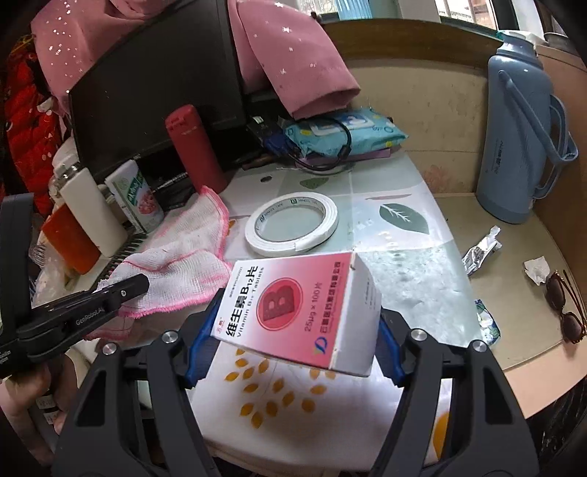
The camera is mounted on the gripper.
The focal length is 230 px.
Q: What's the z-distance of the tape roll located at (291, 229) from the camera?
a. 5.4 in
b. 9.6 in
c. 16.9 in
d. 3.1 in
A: b
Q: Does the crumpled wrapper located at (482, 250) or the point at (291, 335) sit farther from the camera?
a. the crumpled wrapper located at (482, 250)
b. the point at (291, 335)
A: a
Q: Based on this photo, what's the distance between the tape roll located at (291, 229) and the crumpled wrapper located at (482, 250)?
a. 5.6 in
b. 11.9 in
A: b
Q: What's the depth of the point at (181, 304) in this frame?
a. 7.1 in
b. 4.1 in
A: a
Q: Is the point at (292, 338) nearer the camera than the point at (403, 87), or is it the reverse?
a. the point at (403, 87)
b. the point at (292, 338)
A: b
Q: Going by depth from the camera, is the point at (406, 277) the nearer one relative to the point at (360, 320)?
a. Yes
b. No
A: b
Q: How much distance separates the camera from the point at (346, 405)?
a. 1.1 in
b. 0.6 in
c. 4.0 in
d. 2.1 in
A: c
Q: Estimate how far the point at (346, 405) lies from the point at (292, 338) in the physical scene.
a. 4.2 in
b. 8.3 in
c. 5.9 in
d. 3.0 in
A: d
